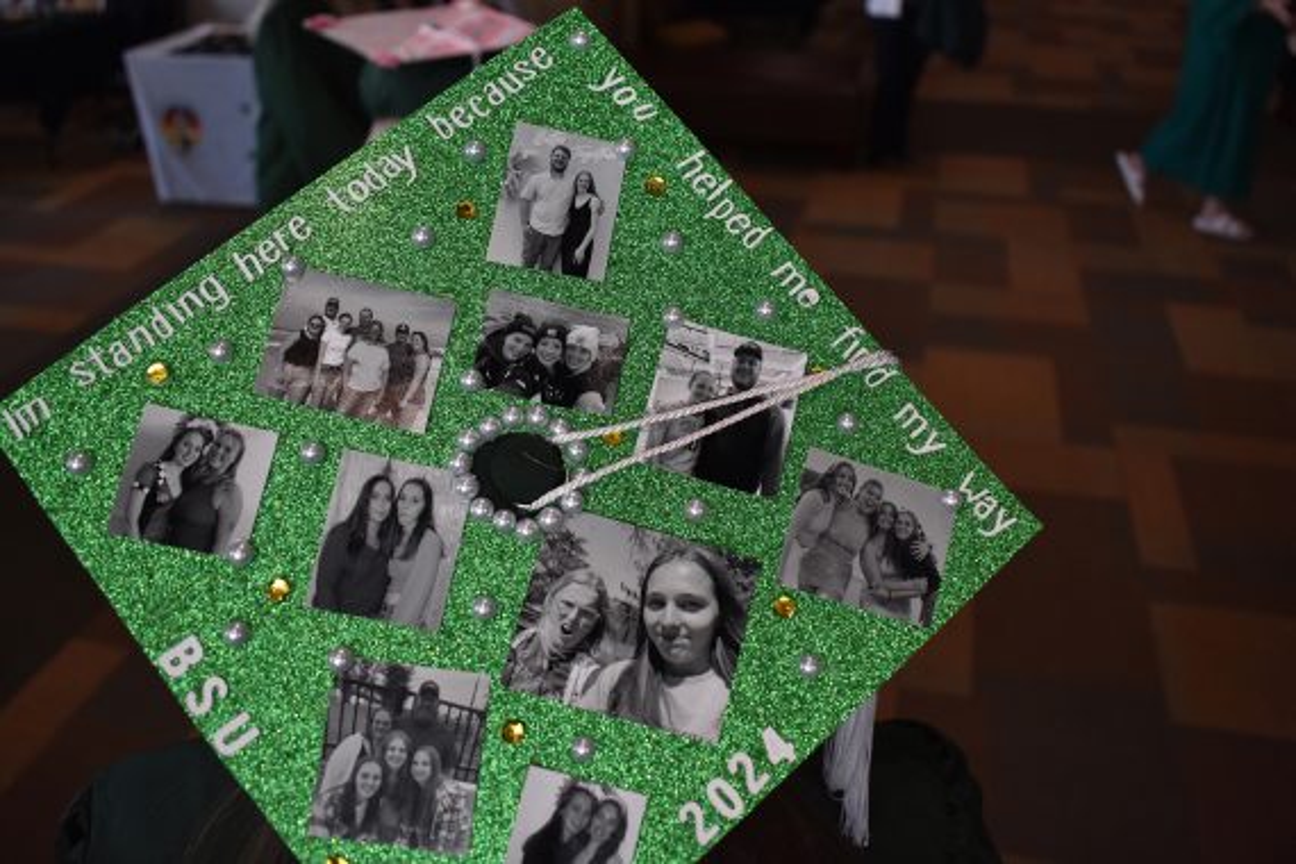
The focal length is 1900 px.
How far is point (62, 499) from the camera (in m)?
0.646
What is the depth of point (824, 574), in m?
0.670
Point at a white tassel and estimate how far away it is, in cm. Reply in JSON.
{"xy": [851, 769], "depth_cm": 77.1}
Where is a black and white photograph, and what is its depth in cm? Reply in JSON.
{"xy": [633, 626], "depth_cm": 66.6}
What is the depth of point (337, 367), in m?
0.661
